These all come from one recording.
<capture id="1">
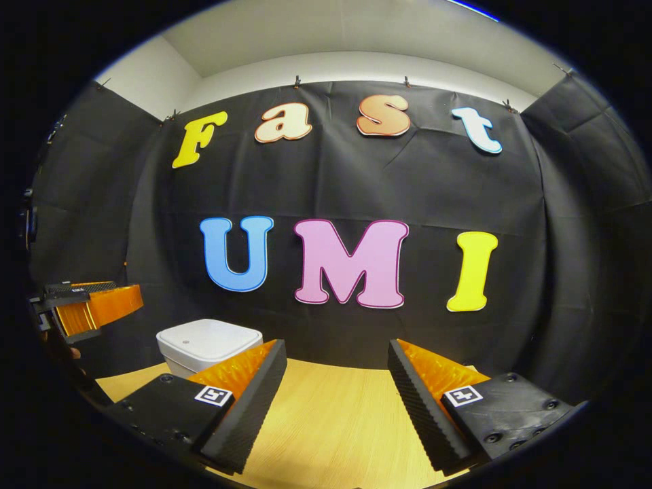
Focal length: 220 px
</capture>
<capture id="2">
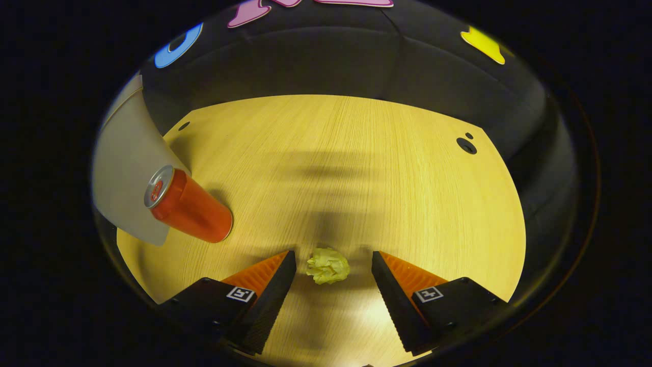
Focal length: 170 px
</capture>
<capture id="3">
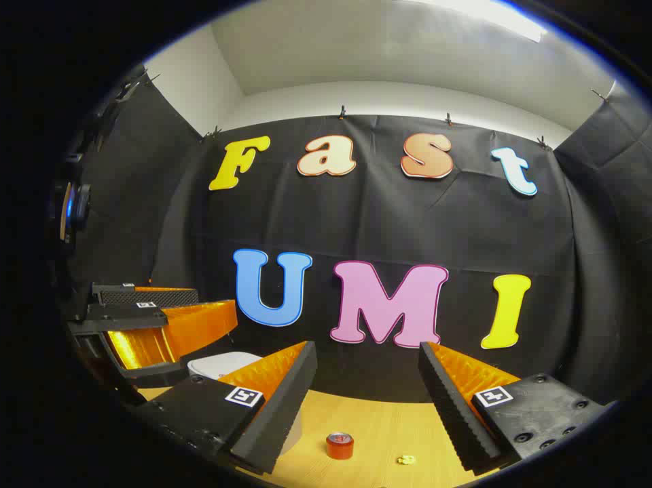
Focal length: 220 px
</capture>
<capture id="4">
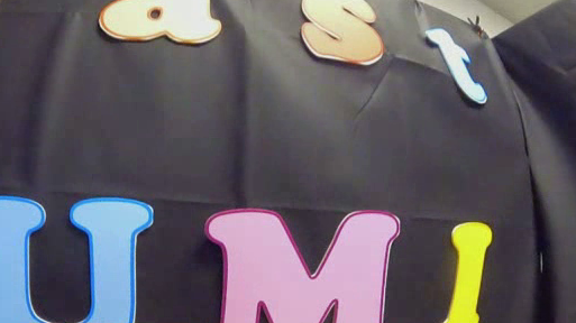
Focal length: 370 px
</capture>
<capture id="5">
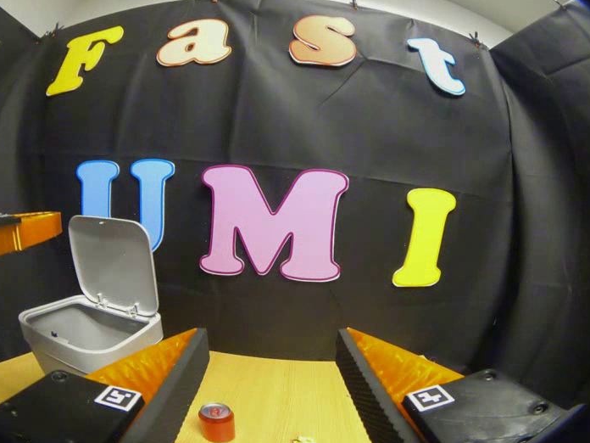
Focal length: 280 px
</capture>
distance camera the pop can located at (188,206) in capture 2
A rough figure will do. 110mm
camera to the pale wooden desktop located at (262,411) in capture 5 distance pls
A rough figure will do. 464mm
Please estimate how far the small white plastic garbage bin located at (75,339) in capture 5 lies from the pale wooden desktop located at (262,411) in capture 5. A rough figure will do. 434mm
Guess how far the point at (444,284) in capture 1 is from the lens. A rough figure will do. 635mm
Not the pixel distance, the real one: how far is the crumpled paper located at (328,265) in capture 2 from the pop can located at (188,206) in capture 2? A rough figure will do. 153mm
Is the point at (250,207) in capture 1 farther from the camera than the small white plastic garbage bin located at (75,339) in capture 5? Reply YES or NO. YES
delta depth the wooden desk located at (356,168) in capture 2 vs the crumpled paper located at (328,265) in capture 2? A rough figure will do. 89mm
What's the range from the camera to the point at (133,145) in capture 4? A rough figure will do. 532mm
